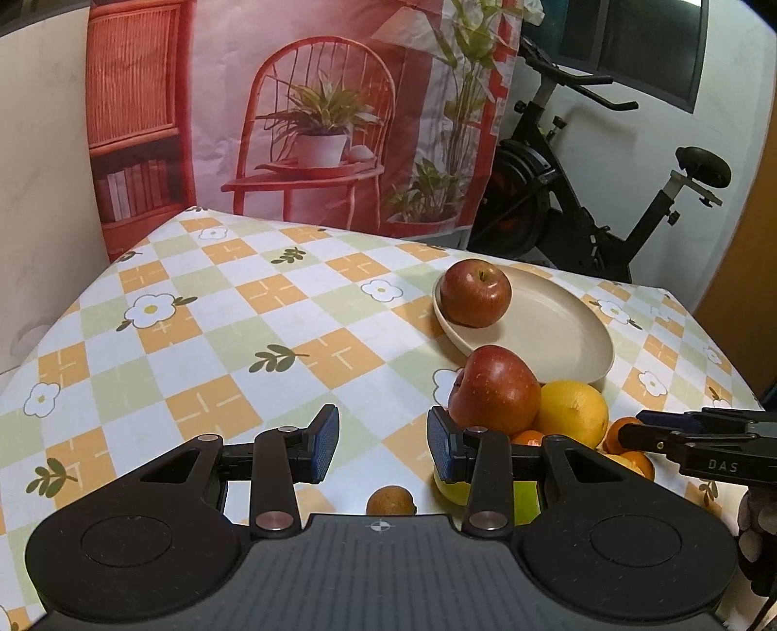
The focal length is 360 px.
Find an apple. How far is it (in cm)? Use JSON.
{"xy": [476, 292], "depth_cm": 30.8}
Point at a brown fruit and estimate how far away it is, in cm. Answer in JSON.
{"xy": [389, 500], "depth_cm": 17.7}
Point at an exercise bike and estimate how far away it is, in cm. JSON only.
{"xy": [516, 218], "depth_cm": 130.4}
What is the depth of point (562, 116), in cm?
123.3
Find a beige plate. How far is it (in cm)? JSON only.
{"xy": [548, 327], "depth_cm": 36.4}
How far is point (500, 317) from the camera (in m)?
0.325
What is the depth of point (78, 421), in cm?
19.2
